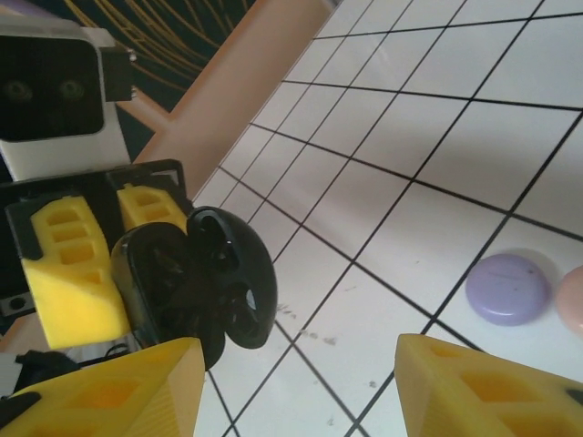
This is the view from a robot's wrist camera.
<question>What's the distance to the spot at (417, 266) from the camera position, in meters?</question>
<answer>0.306 meters.</answer>
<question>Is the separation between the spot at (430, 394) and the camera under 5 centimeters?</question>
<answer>No.</answer>
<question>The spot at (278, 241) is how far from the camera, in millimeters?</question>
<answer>448 millimeters.</answer>
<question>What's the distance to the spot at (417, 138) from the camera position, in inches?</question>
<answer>14.9 inches.</answer>
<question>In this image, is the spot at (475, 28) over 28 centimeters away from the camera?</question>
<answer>Yes.</answer>
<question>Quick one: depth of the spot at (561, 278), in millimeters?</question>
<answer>233 millimeters.</answer>
